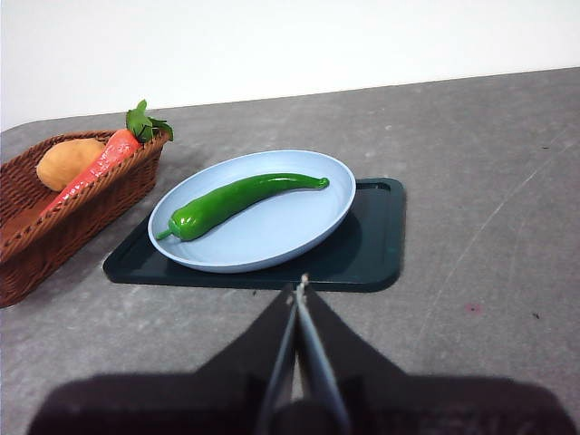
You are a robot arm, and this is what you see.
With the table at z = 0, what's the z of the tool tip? 0.125 m
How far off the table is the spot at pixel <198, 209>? 0.031 m
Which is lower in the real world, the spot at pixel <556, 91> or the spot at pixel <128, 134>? the spot at pixel <556, 91>
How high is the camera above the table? 0.215 m
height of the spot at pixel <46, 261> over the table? 0.018 m
